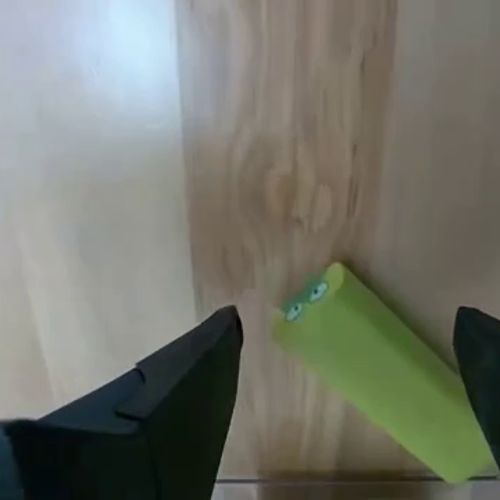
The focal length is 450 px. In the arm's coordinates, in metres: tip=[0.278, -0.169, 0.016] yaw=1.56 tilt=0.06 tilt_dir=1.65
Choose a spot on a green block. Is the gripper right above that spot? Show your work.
Green block: pixel (339, 331)
Where the gripper would land: (345, 327)
Gap right in the image ≈ -0.002 m
Gap up in the image ≈ -0.001 m
Image right, in the arm's axes = (cos(yaw), sin(yaw)) = (cos(1.56), sin(1.56)) = (0.011, 1.000)
Image up, in the arm's axes = (-sin(yaw), cos(yaw)) = (-1.000, 0.011)
Move = gap right × image right + gap up × image up = -0.002 × (0.011, 1.000) + (-0.001) × (-1.000, 0.011) = (0.001, -0.002) m
Target = tip + move = (0.278, -0.169) + (0.001, -0.002) = (0.279, -0.171) m
Length of the move = √(0.001² + (-0.002)²) = 0.002 m
Lined up (within 0.02 m)? 0.002 < 0.02, so yes
